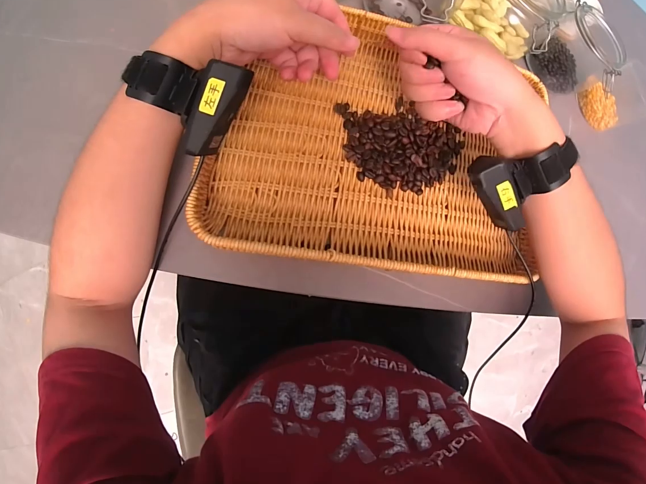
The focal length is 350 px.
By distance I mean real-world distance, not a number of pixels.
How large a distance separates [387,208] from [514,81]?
16.6 centimetres

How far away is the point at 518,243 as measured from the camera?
1.136ft

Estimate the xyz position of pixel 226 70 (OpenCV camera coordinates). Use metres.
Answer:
(-0.068, -0.114, 0.208)

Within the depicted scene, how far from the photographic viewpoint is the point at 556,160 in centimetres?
22.9

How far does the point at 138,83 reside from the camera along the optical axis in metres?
0.20

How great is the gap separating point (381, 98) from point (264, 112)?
0.395ft

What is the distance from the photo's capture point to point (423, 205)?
1.100 feet

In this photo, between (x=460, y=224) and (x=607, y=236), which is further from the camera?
(x=460, y=224)

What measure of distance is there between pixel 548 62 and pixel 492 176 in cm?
27.3

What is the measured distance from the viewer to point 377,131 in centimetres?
32.1

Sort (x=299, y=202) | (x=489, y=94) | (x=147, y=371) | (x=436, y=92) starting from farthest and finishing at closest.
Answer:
1. (x=147, y=371)
2. (x=299, y=202)
3. (x=436, y=92)
4. (x=489, y=94)

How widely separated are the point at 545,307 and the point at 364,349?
0.23 m

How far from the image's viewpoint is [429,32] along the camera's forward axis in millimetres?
228

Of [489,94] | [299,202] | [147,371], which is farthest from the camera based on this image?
[147,371]

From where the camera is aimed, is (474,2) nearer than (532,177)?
No

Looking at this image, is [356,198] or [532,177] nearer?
[532,177]

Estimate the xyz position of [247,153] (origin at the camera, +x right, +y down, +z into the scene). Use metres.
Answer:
(-0.071, -0.080, 0.310)

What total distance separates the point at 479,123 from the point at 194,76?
22.7cm

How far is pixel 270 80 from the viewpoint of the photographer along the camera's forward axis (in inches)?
12.43

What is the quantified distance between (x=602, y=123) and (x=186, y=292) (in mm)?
693

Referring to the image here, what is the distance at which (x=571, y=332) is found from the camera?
11.66 inches

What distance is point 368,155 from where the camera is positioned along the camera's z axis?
0.32m

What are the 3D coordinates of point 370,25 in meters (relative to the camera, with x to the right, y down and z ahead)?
(0.041, -0.222, 0.305)
